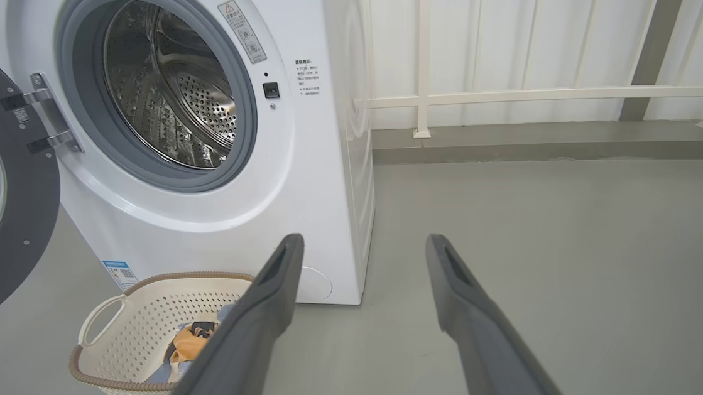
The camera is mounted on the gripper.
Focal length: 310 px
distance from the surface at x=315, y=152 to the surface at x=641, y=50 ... 1305 millimeters
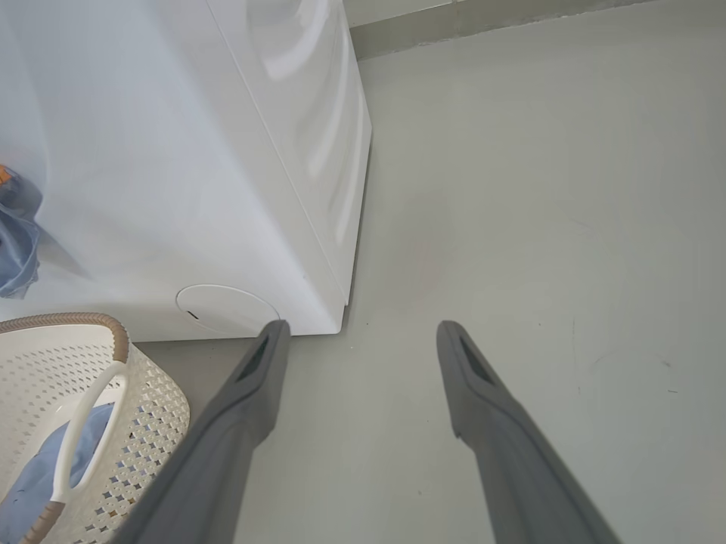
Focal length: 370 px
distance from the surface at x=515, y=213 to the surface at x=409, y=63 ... 489 millimeters
